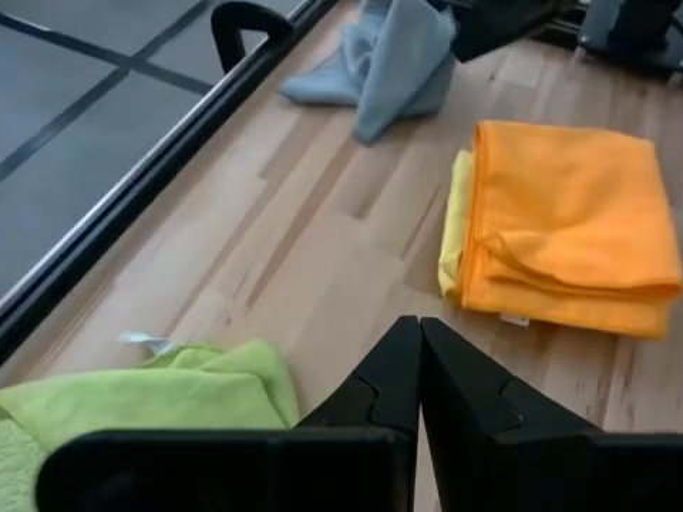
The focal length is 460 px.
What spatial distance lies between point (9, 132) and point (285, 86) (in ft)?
5.92

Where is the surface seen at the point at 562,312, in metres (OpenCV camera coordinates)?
(0.153, 0.039, 0.305)

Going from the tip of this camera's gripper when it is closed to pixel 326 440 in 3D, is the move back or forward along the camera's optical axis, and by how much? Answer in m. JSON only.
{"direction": "back", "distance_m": 0.073}

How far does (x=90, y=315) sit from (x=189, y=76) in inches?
71.92

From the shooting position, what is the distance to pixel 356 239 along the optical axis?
39.3 cm

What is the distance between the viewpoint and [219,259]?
0.39m

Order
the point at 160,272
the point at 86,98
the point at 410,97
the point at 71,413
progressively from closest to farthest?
the point at 71,413 → the point at 160,272 → the point at 410,97 → the point at 86,98

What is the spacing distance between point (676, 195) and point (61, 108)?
2111 millimetres

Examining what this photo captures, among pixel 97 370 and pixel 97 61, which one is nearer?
pixel 97 370

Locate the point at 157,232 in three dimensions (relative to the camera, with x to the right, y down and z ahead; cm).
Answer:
(-15.7, -2.0, 41.2)

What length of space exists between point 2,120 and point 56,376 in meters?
1.97

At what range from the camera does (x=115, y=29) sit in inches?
85.90

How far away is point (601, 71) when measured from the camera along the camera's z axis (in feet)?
1.64

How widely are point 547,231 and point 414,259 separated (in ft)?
0.35

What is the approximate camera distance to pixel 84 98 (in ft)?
6.31

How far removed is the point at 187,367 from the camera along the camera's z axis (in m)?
0.33

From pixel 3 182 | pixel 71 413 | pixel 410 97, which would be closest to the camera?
pixel 71 413

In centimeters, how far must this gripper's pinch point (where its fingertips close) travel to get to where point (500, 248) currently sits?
23.3

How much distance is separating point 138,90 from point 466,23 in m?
1.81

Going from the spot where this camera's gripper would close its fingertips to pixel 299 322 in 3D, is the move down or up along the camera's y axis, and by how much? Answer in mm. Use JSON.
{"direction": "down", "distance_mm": 30}

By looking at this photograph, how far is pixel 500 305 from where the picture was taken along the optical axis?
1.027 ft

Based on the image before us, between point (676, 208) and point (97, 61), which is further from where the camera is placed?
point (97, 61)

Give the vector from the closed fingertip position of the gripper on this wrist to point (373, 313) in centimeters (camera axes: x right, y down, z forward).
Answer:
(0.5, 2.4, 24.7)

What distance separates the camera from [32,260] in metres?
1.50

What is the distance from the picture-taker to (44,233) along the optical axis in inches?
61.23

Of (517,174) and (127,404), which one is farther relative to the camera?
(517,174)

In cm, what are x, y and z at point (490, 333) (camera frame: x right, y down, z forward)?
(11.2, 5.9, 33.8)
